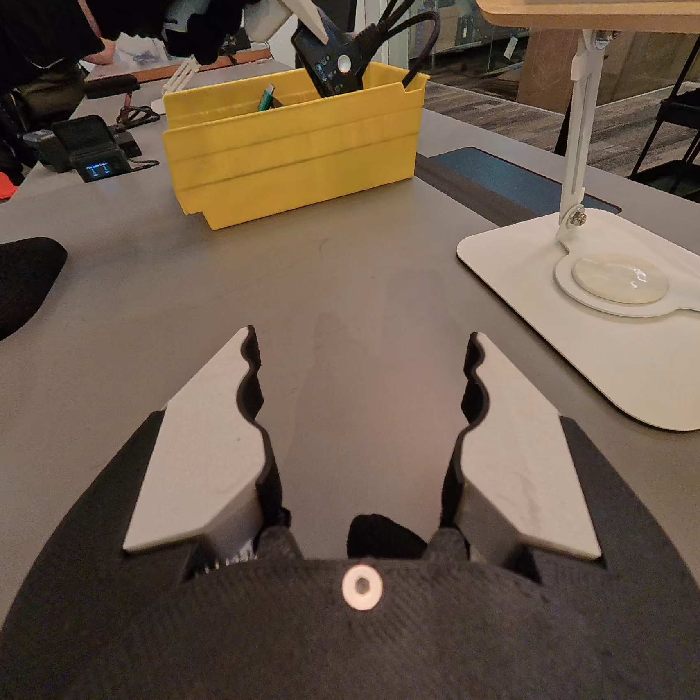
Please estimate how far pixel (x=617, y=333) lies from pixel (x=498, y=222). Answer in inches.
6.9
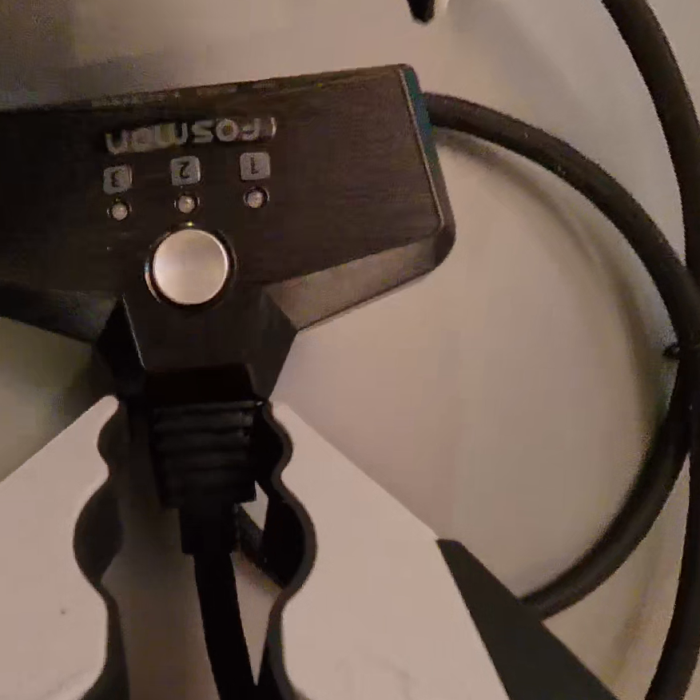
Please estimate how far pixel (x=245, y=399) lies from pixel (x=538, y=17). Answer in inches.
6.2
